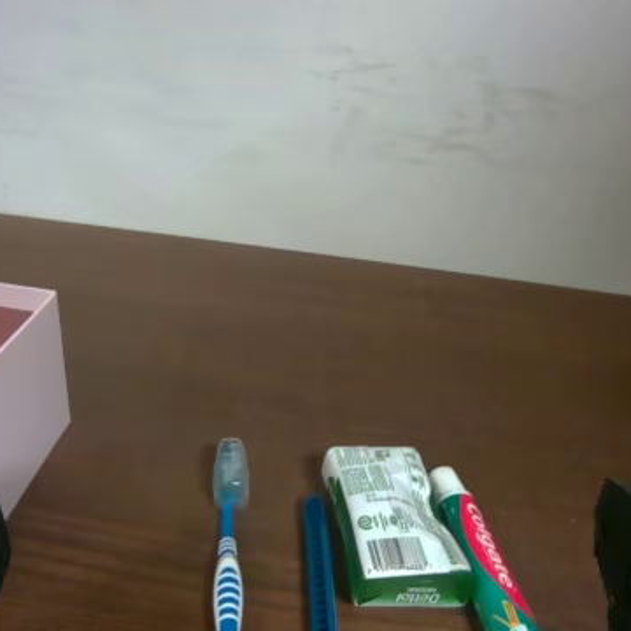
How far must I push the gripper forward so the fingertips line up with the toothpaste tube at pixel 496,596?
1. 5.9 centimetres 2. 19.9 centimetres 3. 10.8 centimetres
3. 10.8 centimetres
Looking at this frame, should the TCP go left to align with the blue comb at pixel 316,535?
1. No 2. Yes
1. No
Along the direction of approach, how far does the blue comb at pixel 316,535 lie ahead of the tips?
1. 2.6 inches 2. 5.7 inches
2. 5.7 inches
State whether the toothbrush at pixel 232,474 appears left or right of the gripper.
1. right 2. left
2. left
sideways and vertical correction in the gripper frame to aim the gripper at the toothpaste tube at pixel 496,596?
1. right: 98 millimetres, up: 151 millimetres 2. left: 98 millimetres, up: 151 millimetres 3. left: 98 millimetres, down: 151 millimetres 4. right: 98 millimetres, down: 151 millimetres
4. right: 98 millimetres, down: 151 millimetres
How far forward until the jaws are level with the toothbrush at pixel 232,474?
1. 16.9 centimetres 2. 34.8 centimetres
1. 16.9 centimetres
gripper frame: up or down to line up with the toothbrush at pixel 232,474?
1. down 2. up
1. down
